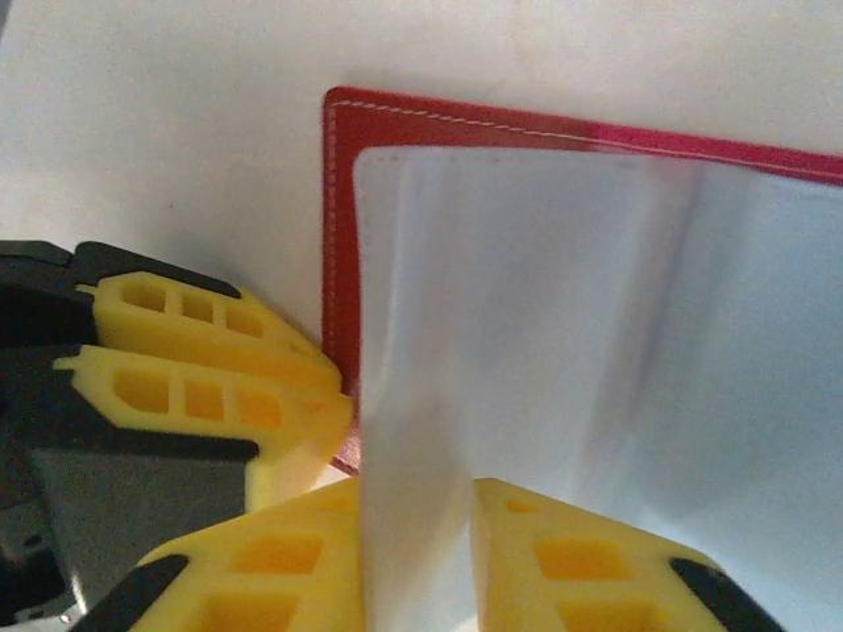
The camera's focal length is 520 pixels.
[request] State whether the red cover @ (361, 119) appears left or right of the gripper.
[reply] left
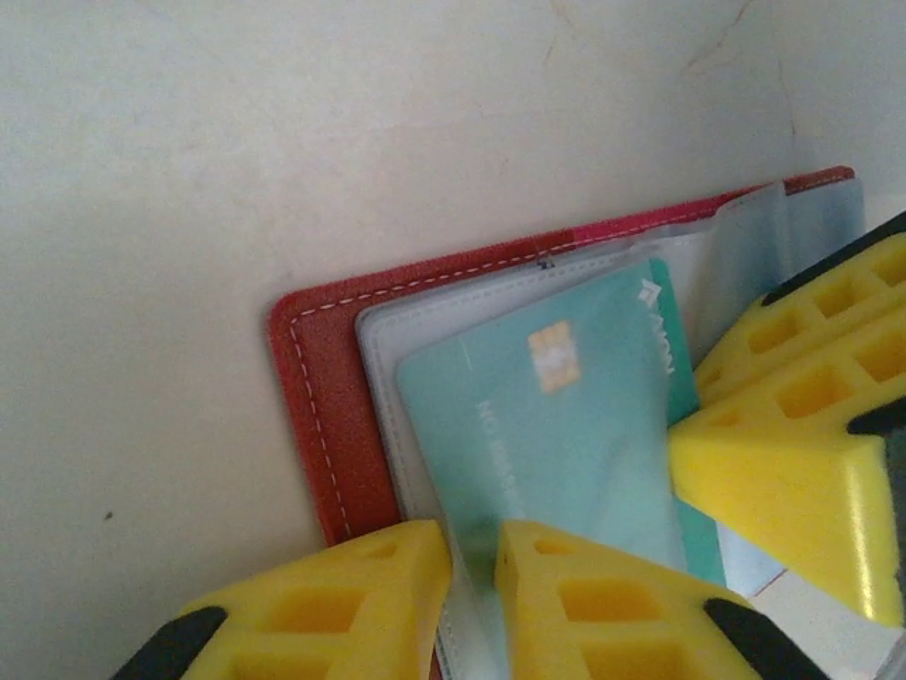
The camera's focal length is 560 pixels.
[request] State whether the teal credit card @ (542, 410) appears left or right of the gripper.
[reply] right
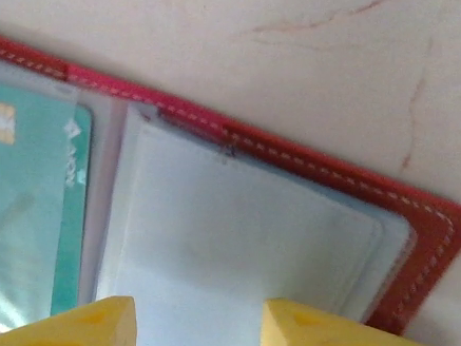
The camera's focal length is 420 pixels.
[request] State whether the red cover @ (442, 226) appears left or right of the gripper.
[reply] right
